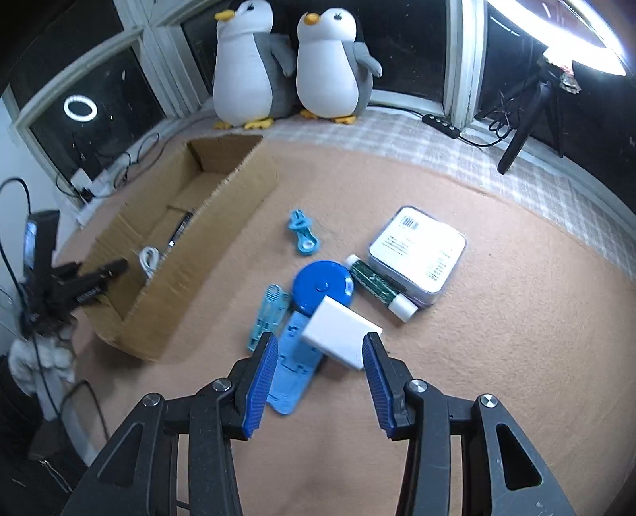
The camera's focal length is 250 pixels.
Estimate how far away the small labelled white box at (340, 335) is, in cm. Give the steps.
True span ~ 3.3 cm
Edges: (329, 355), (354, 312)
Span in pixels = sqrt((354 - 329)**2 + (355 - 312)**2) = 50 px
Distance from the camera = focal length * true span / span in pixels = 250 * 3.3 / 50 = 16.5 cm
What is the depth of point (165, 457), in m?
0.046
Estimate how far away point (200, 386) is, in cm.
18.1
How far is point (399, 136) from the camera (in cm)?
31.0
